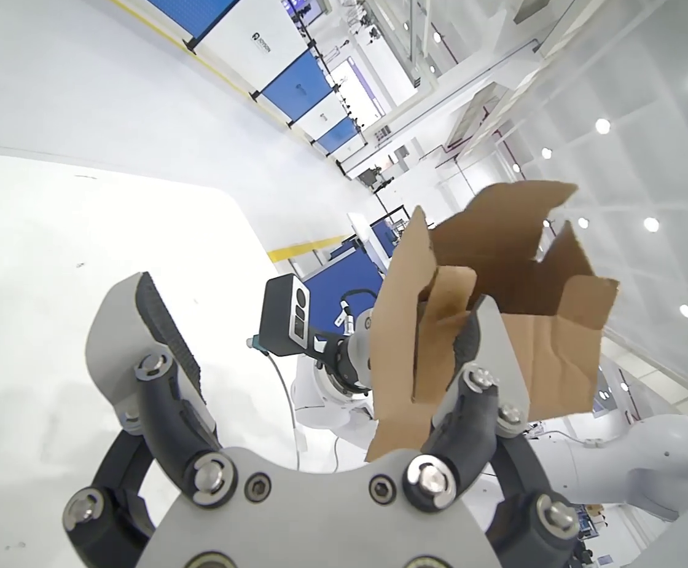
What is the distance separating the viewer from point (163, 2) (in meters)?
2.256

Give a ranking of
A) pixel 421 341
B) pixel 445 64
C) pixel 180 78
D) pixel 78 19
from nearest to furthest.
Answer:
pixel 421 341
pixel 78 19
pixel 180 78
pixel 445 64

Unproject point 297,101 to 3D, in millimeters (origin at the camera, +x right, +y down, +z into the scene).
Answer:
(-699, -2745, 4301)

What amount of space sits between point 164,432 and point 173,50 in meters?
3.594

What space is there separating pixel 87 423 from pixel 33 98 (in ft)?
5.415

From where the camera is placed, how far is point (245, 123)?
3.237m

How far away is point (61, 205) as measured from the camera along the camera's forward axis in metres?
0.309

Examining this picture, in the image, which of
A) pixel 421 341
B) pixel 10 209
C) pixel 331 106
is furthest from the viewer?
pixel 331 106

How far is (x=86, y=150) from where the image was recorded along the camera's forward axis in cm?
119.5

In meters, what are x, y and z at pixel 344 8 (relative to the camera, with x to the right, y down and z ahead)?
(0.025, -5.375, 5.489)

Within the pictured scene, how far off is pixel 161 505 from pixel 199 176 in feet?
6.891

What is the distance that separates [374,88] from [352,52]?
32.34 inches

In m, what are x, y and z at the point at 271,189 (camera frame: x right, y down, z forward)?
(-0.754, -0.994, 3.019)

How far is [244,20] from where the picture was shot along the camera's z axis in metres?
2.824

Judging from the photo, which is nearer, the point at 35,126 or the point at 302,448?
the point at 302,448

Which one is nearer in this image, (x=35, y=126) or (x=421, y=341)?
(x=421, y=341)

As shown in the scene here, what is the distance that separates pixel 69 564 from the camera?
0.180m

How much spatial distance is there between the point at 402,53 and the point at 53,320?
7.484m

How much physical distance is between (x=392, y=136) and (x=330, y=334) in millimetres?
6305

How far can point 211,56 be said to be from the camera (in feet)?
9.766

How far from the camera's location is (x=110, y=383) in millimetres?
71

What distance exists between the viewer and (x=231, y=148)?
8.551 feet

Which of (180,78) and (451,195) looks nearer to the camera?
(180,78)
